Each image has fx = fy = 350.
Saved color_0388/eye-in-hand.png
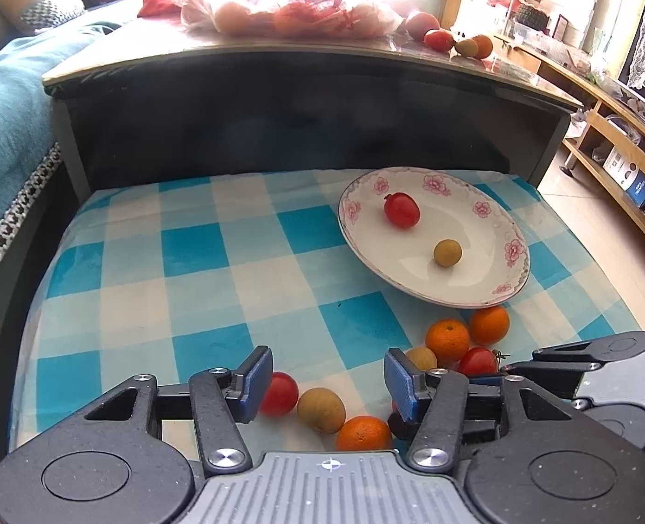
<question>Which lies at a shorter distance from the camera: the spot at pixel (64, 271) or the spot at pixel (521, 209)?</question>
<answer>The spot at pixel (64, 271).</answer>
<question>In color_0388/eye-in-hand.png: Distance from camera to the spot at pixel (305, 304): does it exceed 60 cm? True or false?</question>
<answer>False.</answer>
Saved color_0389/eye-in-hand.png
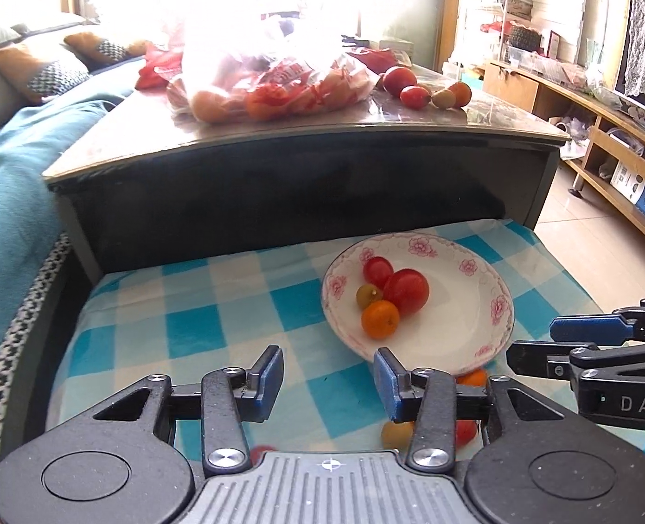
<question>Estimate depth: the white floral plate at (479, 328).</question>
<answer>About 29.8 cm.</answer>
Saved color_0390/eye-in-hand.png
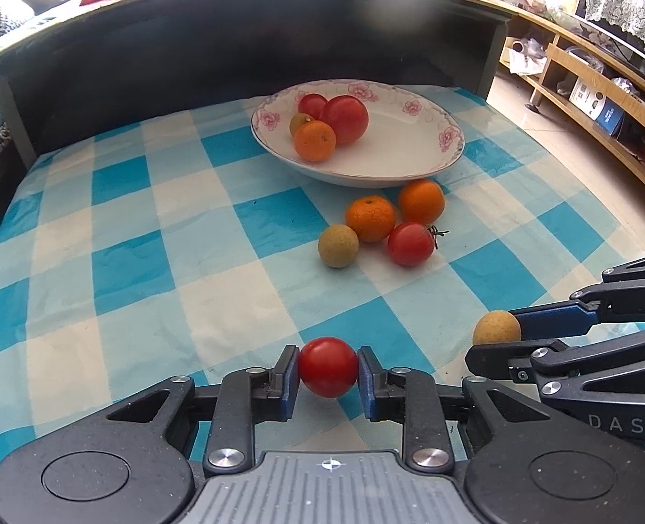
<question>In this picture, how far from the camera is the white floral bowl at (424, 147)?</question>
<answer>About 29.1 cm.</answer>
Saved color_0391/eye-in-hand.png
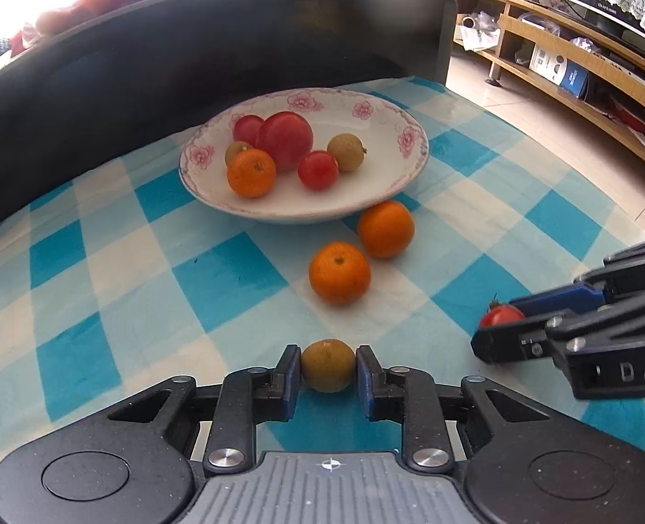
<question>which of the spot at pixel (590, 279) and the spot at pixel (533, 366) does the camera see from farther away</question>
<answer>The spot at pixel (533, 366).</answer>
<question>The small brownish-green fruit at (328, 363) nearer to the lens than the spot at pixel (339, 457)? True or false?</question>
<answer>False.</answer>
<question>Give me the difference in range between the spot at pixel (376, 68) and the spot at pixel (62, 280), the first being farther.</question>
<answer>About 17.1 cm.</answer>
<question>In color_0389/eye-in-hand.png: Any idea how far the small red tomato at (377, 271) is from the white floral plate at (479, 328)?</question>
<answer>About 11.2 cm.</answer>
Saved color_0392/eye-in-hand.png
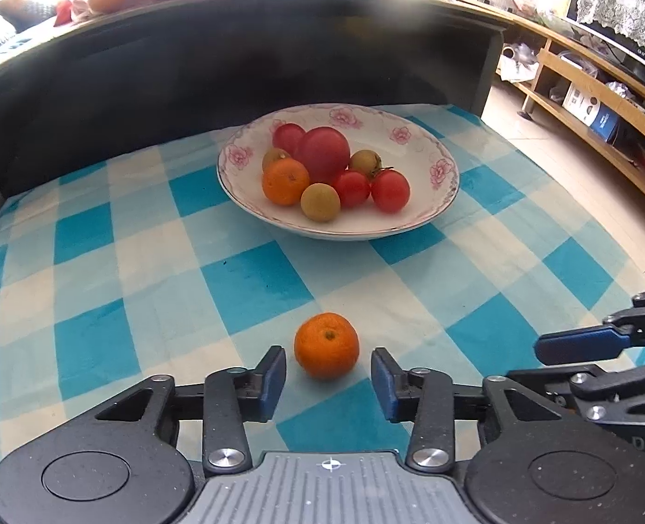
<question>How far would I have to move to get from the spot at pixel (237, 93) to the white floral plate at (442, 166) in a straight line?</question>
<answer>About 20.5 cm.</answer>
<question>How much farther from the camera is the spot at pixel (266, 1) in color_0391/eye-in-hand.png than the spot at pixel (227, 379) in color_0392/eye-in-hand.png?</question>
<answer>15.3 cm.</answer>
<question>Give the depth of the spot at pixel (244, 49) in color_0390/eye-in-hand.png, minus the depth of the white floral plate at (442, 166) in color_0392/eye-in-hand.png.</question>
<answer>5.0 cm.</answer>
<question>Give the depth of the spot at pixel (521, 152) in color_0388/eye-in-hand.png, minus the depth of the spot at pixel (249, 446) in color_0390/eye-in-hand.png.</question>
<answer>35.1 cm.</answer>
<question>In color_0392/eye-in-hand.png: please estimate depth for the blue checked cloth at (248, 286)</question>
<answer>About 20.8 cm.</answer>
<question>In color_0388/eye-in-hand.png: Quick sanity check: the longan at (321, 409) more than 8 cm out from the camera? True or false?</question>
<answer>True.</answer>
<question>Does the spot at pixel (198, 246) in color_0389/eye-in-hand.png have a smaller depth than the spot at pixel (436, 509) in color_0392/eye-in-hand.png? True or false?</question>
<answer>False.</answer>
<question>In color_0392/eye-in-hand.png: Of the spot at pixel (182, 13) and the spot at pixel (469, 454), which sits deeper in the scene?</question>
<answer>The spot at pixel (182, 13).</answer>
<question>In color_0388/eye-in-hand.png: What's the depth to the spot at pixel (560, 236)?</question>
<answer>About 34.9 cm.</answer>
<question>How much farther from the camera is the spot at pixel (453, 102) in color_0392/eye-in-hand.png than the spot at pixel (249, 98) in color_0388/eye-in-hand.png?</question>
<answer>11.4 cm.</answer>
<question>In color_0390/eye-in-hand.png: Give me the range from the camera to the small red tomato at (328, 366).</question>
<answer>About 13.3 cm.</answer>
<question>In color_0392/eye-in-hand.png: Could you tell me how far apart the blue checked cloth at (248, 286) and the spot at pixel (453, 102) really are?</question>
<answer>About 37.3 cm.</answer>
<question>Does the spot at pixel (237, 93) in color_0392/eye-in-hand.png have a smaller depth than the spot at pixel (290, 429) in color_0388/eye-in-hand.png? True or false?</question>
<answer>False.</answer>
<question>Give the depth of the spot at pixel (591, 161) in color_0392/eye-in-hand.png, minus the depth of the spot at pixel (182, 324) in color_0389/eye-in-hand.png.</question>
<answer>64.5 cm.</answer>
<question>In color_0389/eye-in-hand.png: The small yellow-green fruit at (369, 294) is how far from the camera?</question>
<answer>About 30.9 cm.</answer>
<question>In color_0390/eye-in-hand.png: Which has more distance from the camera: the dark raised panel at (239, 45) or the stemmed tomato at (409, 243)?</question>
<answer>The dark raised panel.</answer>
